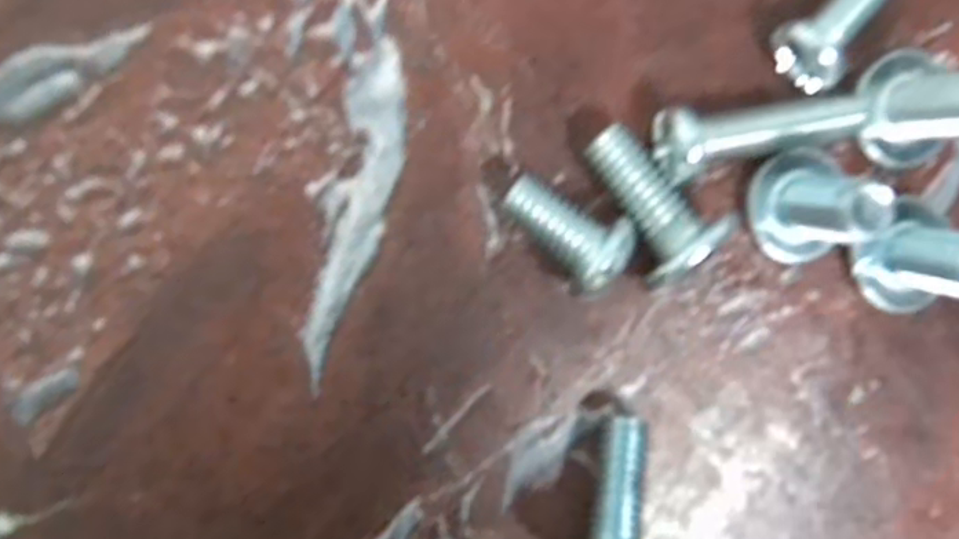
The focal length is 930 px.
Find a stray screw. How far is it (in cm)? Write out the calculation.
Pixel: (597, 247)
Endpoints: (526, 173), (619, 274)
Size in pixels = √((619 − 526)² + (274 − 173)²) = 137 px
Actual size ≈ 1.3 cm
Depth = focal length × actual size / size in pixels = 930 × 1.3 / 137 = 8.8 cm
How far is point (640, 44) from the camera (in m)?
0.098
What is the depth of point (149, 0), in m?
0.092
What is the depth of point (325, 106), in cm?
9.5
